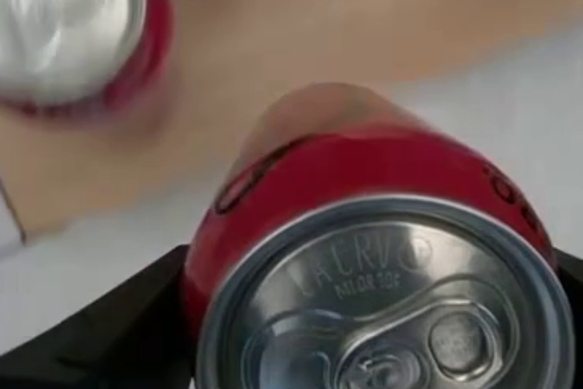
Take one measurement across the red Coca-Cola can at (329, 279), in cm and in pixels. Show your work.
Physical size ≈ 5.7 cm
Edges: (183, 279), (556, 279)
Size in pixels = 556 - 183 = 373 px
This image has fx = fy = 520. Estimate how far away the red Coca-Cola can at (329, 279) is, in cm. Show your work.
Depth = focal length × physical size / size in pixels = 520 × 5.7 / 373 = 7.9 cm
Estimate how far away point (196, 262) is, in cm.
8.3
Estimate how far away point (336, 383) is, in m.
0.077
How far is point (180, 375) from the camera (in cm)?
8.8
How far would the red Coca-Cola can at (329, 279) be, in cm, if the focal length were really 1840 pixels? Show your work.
Depth = focal length × physical size / size in pixels = 1840 × 5.7 / 373 = 28.1 cm
